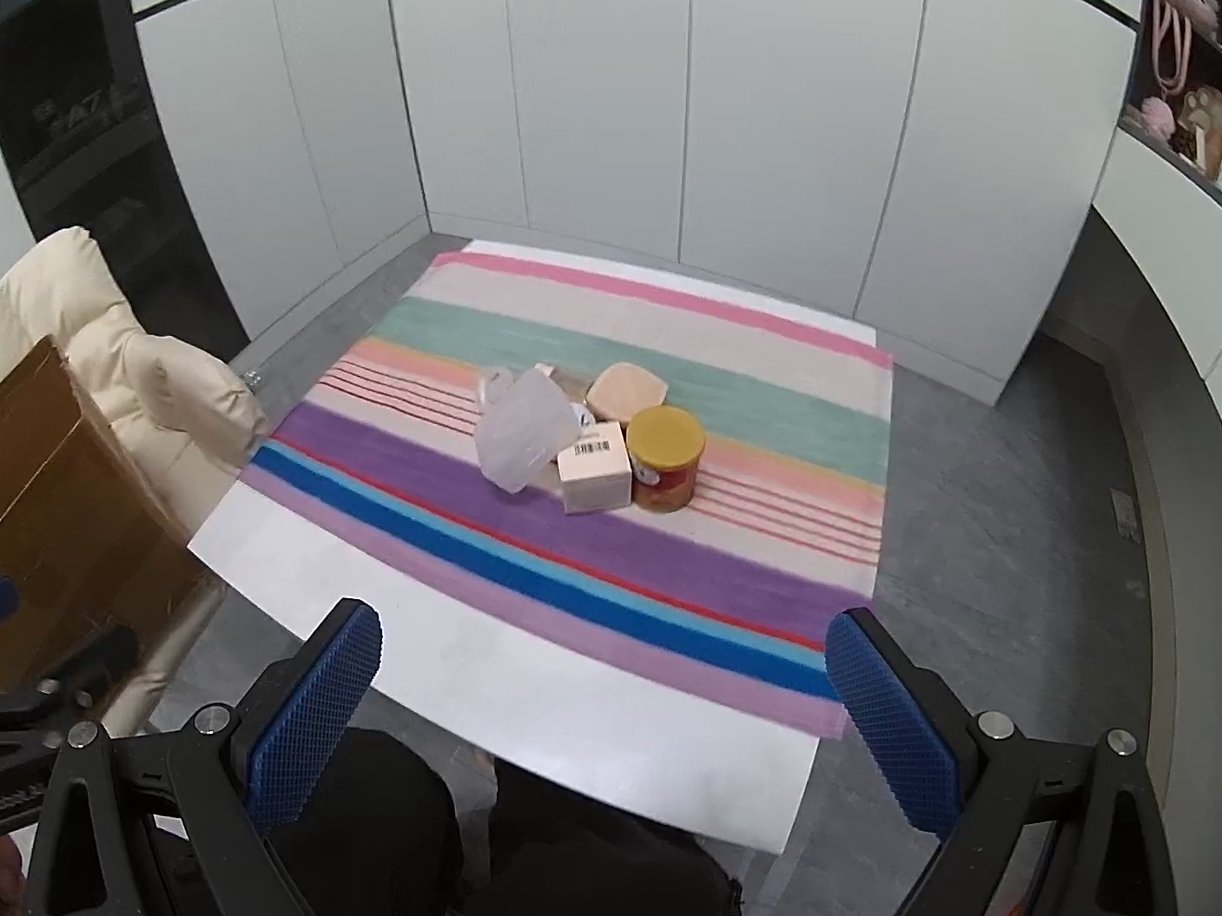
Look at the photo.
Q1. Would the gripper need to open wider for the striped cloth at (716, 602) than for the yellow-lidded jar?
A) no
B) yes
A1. B) yes

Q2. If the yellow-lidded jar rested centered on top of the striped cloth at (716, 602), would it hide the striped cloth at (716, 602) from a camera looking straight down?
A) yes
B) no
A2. B) no

